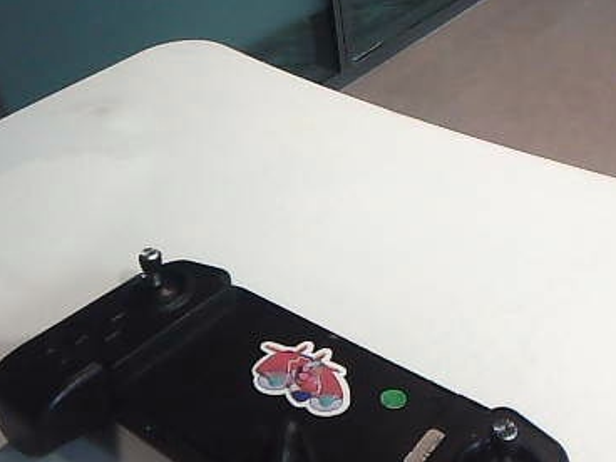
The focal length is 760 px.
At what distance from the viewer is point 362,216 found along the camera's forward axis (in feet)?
1.430

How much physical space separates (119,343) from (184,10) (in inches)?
59.78

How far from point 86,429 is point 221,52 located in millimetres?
390

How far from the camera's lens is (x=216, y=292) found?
0.351 meters

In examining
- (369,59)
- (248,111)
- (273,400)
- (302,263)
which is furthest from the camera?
(369,59)

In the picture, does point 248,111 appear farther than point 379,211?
Yes

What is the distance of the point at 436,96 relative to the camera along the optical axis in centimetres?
211.8

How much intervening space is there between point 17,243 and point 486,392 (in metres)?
0.285

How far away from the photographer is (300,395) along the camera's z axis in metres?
0.305

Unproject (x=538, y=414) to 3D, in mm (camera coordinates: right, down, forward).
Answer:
(95, 75, 317)

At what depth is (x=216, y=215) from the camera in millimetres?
455

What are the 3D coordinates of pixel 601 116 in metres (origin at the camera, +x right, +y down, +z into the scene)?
(0.761, -0.296, 1.919)

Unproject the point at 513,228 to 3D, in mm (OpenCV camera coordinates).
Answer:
(112, -1, 410)

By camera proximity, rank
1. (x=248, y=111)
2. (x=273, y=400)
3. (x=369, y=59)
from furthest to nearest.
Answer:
(x=369, y=59), (x=248, y=111), (x=273, y=400)

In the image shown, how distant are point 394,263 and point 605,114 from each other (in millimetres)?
1718

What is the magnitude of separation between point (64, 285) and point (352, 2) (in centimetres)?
191.2

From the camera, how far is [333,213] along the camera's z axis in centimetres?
44.2

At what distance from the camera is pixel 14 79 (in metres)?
1.486

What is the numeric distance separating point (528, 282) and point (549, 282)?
11mm

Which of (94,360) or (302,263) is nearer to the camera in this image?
(94,360)

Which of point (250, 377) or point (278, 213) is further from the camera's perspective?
point (278, 213)

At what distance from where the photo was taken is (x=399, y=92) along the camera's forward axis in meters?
2.164

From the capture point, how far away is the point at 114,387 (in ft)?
1.040
